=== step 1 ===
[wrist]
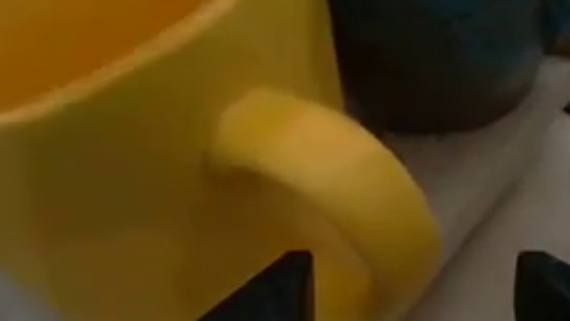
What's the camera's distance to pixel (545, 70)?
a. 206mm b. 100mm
a
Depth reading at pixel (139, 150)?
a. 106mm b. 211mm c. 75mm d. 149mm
a
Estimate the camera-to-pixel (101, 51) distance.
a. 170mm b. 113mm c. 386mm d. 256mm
a
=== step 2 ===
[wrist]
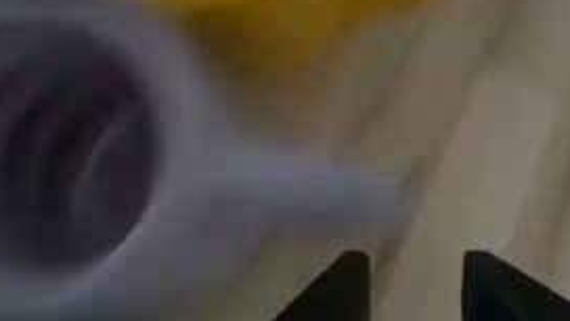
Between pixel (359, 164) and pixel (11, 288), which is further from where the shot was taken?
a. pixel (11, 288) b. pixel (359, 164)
b
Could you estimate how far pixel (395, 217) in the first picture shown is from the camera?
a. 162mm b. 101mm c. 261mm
b
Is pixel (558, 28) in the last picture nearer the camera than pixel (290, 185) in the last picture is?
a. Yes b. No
b
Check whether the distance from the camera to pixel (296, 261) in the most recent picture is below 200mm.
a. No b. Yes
a
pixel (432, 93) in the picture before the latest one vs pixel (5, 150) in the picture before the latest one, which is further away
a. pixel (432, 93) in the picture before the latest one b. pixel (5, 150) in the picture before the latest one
a
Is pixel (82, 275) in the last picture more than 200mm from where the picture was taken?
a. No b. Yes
a
